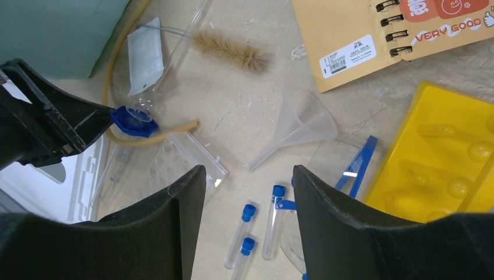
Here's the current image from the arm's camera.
1. Suppose someone insists the brown notebook at pixel (364, 34) is not closer to the camera than the yellow rubber hose at pixel (160, 138). Are they right or wrong?
Wrong
2. Suppose a detector swapped the horizontal pixel positions of the brown notebook at pixel (364, 34) and the blue cap at pixel (249, 209), with x growing rightward. Would the x-value it gives the brown notebook at pixel (364, 34) be too small or too large?
Too small
3. In Hebrew reading order, which of the yellow rubber hose at pixel (160, 138) or the brown notebook at pixel (364, 34) would be read first?
The brown notebook
4. If this photo were mirrored horizontally, would the yellow rubber hose at pixel (160, 138) appear to the right or left of the blue cap at pixel (249, 209)?
Right
